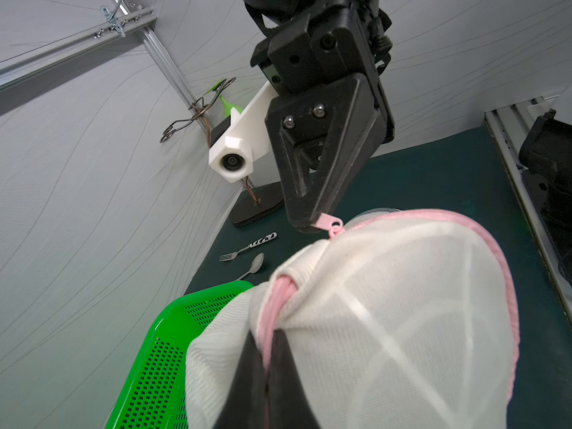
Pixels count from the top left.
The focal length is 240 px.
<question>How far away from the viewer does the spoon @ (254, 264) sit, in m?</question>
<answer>Maybe 0.587 m.</answer>
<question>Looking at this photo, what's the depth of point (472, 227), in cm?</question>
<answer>Roughly 13.4 cm from the viewpoint.</answer>
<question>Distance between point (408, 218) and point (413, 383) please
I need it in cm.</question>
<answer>It comes to 6.5 cm.</answer>
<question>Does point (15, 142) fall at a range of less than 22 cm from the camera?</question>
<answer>No.</answer>
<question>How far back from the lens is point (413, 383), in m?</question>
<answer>The depth is 0.104 m.</answer>
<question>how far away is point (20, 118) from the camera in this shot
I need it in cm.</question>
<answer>42.5 cm from the camera.</answer>
